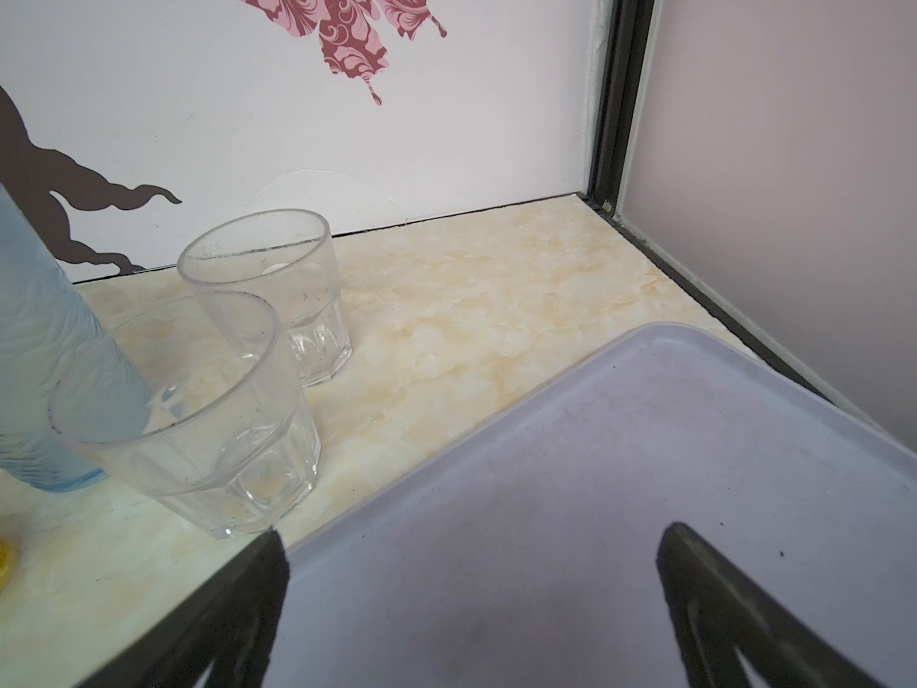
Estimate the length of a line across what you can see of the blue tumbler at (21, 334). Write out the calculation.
True size ≈ 13.1 cm
Endpoints: (21, 214), (21, 480)
Apparent size = 480 − 214 = 266 px
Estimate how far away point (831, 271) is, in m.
0.273
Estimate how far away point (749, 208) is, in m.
0.324
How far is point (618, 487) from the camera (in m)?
0.198
